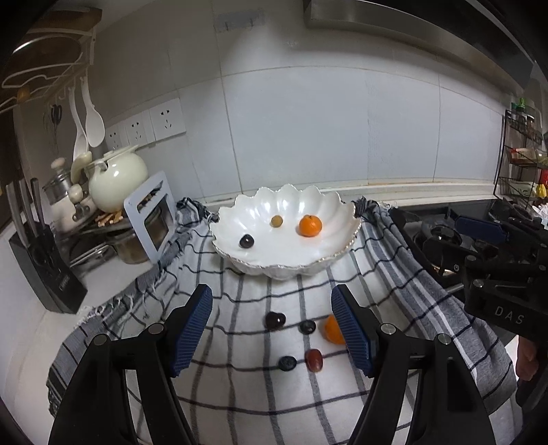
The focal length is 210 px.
**Question:** With y measured upward from the image's bottom edge, which of the mandarin near 310,225 or the small orange near 331,330 comes first when sorting by y descending?
**Answer:** the mandarin

**Question:** Would a depth camera at this viewpoint give the mandarin near 310,225 a greater depth reading than the small orange near 331,330?
**Answer:** yes

